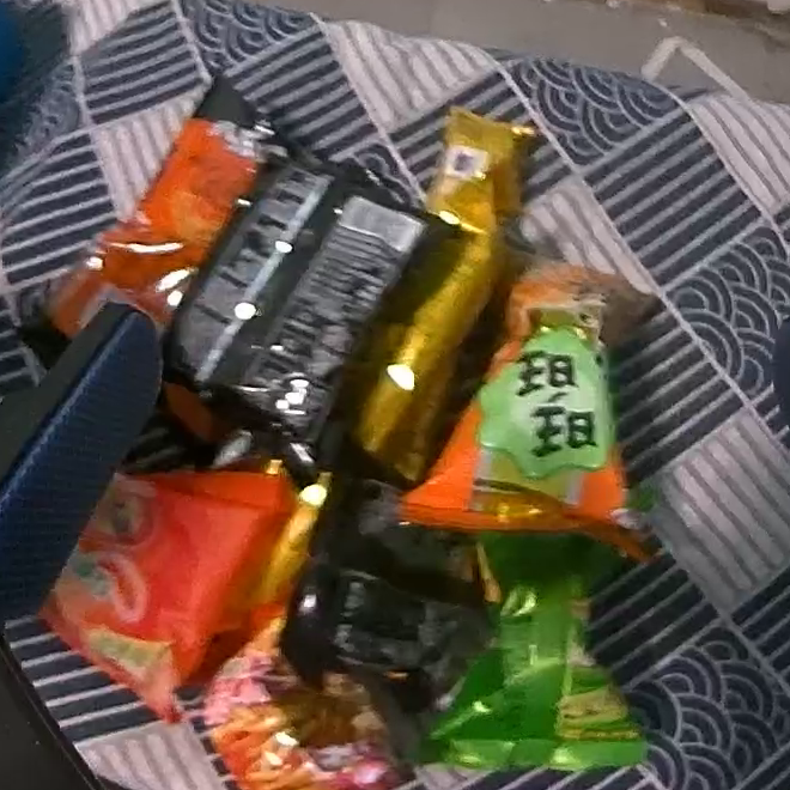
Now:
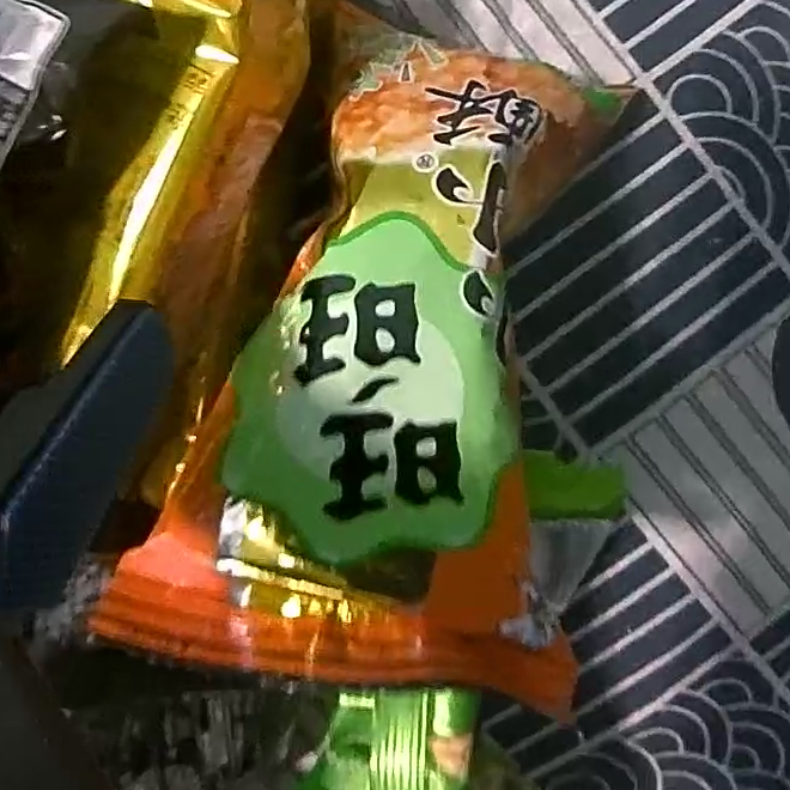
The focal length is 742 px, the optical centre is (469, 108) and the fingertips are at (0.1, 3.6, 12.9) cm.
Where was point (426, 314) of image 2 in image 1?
[578, 368]
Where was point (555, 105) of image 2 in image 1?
[624, 293]
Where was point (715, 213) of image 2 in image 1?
[698, 363]
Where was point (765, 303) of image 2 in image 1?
[727, 412]
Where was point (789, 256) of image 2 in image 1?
[740, 387]
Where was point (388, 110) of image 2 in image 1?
[546, 288]
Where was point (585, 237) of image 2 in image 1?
[628, 373]
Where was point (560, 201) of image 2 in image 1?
[619, 349]
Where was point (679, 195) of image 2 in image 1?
[678, 353]
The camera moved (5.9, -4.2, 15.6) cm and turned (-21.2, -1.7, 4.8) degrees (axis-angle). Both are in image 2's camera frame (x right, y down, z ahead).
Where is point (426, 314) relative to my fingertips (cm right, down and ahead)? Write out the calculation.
Same point in image 1: (578, 368)
Lens distortion: too large to triangulate
Depth ≈ 11.8 cm
Right of the camera = (x - centre x) × depth / focal length = (426 - 469) × 11.8 / 742 = -0.7 cm
Down from the camera = (y - centre y) × depth / focal length = (314 - 108) × 11.8 / 742 = 3.3 cm
Offset = (right, down, depth) - fingertips = (-0.7, 3.3, 11.8) - (0.1, 3.6, 12.9) = (-0.8, -0.3, -1.1) cm
Would closing now pinch that exact spot? yes
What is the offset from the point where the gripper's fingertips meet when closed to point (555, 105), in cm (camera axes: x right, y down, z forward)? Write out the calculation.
Same point in image 1: (624, 293)
Lens distortion: too large to triangulate
Depth ≈ 15.7 cm
Right of the camera = (x - centre x) × depth / focal length = (555 - 469) × 15.7 / 742 = 1.8 cm
Down from the camera = (y - centre y) × depth / focal length = (105 - 108) × 15.7 / 742 = -0.1 cm
Offset = (right, down, depth) - fingertips = (1.8, -0.1, 15.7) - (0.1, 3.6, 12.9) = (1.7, -3.7, 2.8) cm
Would closing now pinch that exact spot? no
